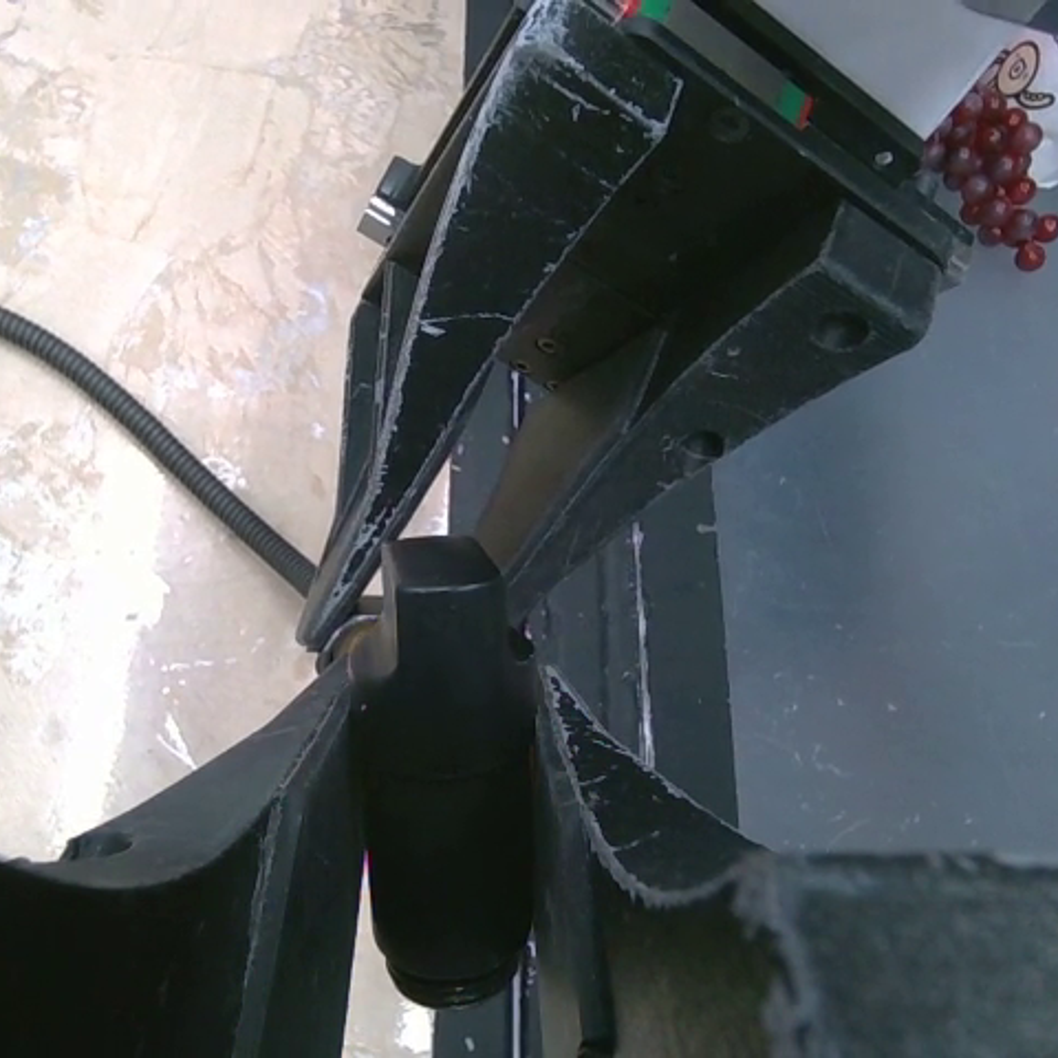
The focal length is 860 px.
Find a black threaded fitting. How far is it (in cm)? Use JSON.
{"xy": [439, 838], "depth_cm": 11.2}
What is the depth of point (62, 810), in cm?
35.4
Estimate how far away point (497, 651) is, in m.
0.110
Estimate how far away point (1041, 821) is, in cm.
47.0
